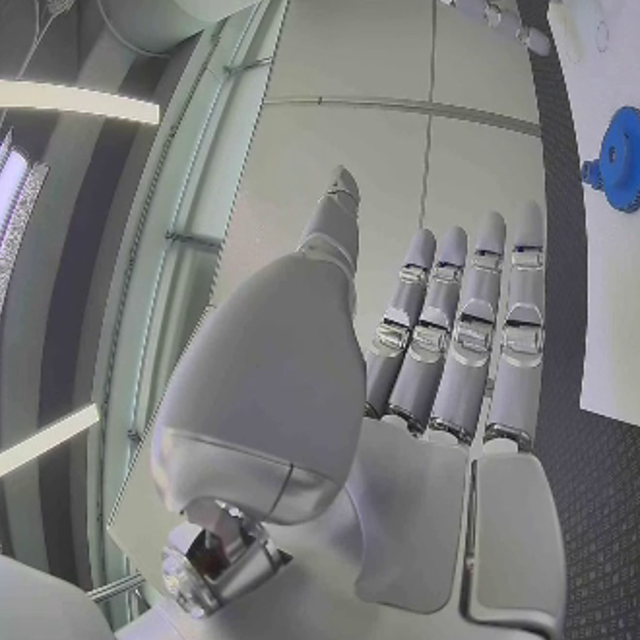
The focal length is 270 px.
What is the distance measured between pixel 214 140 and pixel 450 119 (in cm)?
162.1

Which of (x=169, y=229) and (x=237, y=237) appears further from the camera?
(x=169, y=229)

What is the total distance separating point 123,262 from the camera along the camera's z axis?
1.47m

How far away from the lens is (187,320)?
160.7cm

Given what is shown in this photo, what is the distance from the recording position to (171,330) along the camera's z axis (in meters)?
1.66

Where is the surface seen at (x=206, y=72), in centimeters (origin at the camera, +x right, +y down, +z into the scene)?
(-92.8, -151.5, 158.1)

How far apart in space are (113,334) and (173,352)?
1.472ft

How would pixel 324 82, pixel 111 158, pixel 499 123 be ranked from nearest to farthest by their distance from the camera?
pixel 499 123 < pixel 324 82 < pixel 111 158

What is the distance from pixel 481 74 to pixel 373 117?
0.56m

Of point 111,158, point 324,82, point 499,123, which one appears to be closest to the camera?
point 499,123

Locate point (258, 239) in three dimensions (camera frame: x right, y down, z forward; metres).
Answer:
(-0.296, -0.305, 1.224)

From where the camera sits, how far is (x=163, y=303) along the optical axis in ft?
5.62

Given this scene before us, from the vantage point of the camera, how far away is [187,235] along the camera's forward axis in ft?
5.53

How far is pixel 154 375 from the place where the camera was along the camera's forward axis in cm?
171.5

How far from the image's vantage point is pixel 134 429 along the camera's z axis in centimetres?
176.2

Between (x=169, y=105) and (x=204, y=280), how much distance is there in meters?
1.06

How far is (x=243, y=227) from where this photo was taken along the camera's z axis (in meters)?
1.27

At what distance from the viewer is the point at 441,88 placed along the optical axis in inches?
36.23

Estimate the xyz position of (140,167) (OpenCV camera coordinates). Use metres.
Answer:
(-1.233, -0.771, 1.420)

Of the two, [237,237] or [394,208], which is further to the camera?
[237,237]

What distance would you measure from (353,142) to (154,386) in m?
1.83

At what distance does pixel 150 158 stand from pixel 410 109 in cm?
164.8
